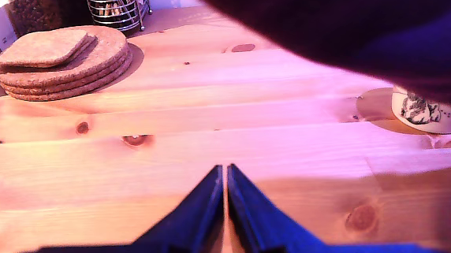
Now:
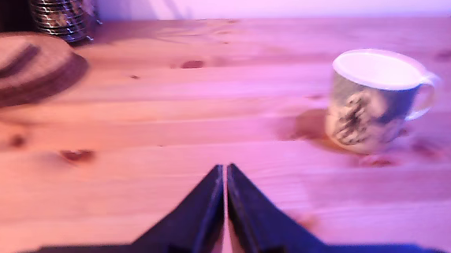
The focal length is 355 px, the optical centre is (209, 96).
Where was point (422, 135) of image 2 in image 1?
out of view
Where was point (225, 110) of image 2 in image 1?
[280, 92]
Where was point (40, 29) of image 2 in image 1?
[95, 19]
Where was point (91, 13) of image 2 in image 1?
[141, 1]
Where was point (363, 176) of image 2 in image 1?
[435, 158]
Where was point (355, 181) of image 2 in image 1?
[427, 164]
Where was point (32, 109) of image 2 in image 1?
[95, 98]
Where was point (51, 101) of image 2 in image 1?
[110, 89]
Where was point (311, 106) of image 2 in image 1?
[376, 84]
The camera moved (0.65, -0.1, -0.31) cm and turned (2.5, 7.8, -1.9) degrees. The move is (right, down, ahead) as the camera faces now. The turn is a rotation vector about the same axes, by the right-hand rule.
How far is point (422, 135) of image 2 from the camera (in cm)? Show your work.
Match in image 1: out of view, so can't triangulate
Estimated depth ≈ 38.0 cm
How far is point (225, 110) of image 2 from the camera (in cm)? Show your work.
Match in image 1: (280, 92)
Lens distortion: small
With the camera's turn undone = (280, 92) rotated by (-2.5, -7.8, 1.9) degrees = (231, 109)
Disparity in x = 231 - 225 = 6 px, too small to triangulate
Estimated depth ≈ 41.6 cm
